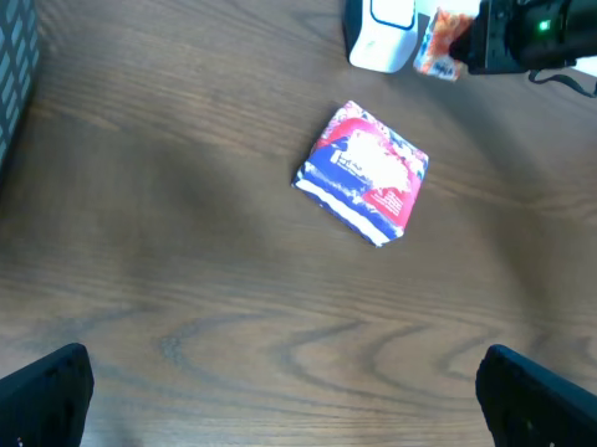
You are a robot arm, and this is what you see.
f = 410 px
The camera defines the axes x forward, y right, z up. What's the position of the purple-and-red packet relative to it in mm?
(464, 91, 63)
